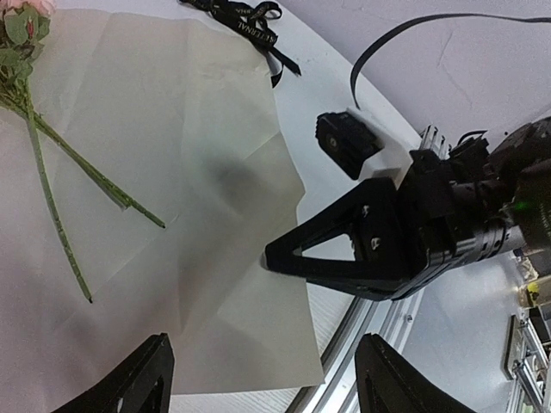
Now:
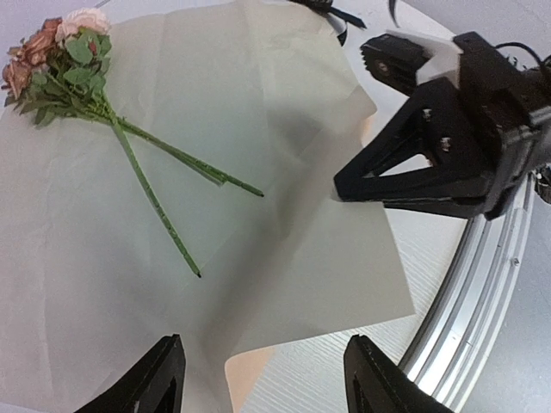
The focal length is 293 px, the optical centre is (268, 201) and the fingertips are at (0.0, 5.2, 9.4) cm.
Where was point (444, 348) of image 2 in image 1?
[333, 396]
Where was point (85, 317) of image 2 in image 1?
out of view
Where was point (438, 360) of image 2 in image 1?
[327, 409]
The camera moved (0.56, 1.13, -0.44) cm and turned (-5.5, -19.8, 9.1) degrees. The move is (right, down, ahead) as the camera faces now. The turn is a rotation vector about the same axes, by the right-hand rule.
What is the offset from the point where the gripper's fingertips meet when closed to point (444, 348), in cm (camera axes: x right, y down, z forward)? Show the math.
Match in image 1: (333, 396)
Lens distortion: too large to triangulate
Depth ≈ 23.7 cm
Right of the camera ≈ 18.1 cm
Down from the camera ≈ 15.0 cm
Offset = (right, down, depth) − fingertips = (18.1, 15.0, 23.7) − (0.0, 5.2, 9.4) = (18.1, 9.8, 14.3) cm
Is that point where the fingertips would close? no
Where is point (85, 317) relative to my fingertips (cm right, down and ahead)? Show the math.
Match in image 1: out of view, so can't triangulate
Depth ≈ 23.2 cm
Right of the camera ≈ -17.8 cm
Down from the camera ≈ 11.3 cm
Offset = (right, down, depth) − fingertips = (-17.8, 11.3, 23.2) − (0.0, 5.2, 9.4) = (-17.8, 6.1, 13.8) cm
Is that point where the fingertips would close? no
